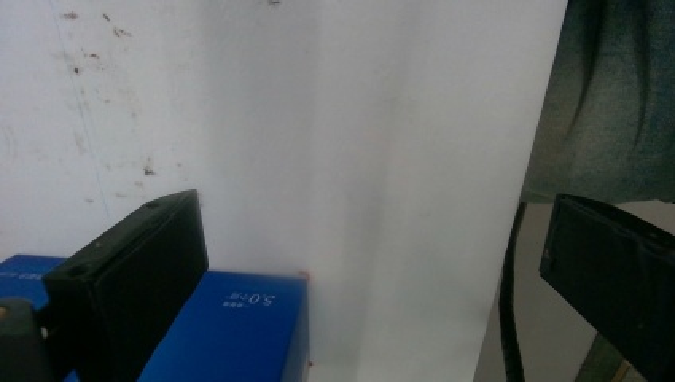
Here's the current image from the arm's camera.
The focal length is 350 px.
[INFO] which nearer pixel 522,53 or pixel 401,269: Pixel 522,53.
